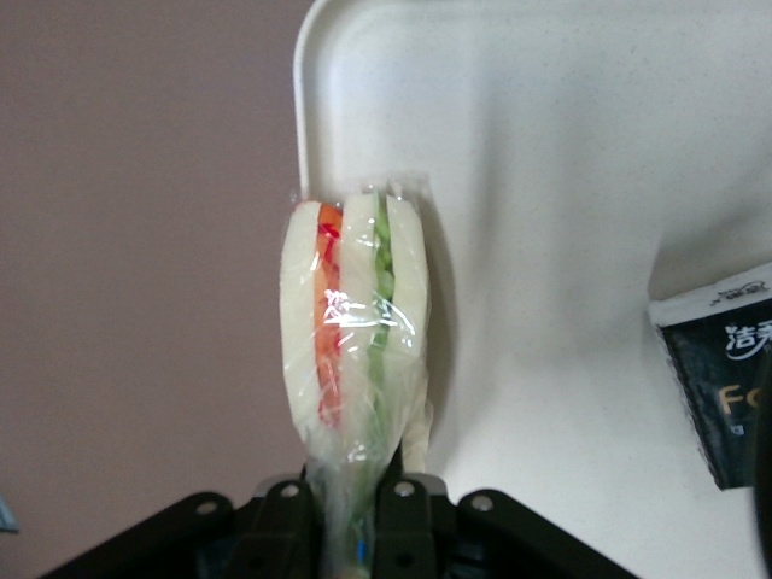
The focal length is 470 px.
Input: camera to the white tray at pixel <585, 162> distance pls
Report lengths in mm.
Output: 161 millimeters
